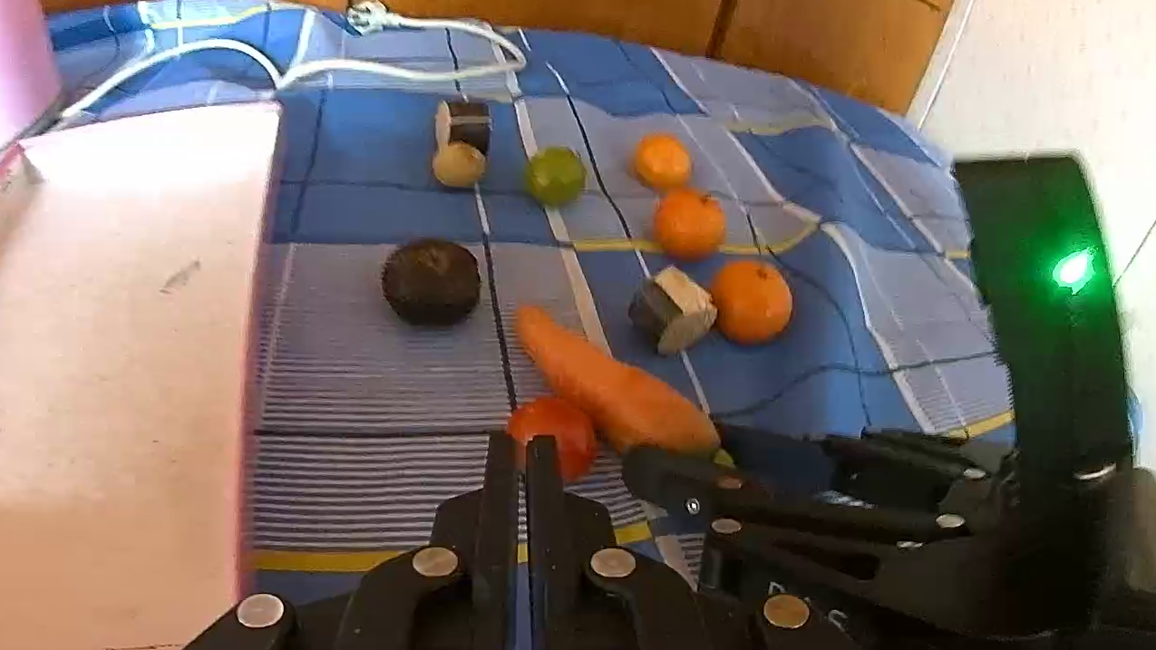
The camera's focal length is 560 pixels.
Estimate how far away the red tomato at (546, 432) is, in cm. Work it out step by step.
True size ~ 3.1 cm
Opposite edges: (509, 417), (597, 454)
Size in the image = sqrt((597 - 509)**2 + (454 - 417)**2) = 95 px
Distance = focal length * true size / size in the image = 560 * 3.1 / 95 = 18.3 cm
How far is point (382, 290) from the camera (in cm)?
21.9
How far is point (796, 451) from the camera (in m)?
0.163
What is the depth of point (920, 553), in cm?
8.1
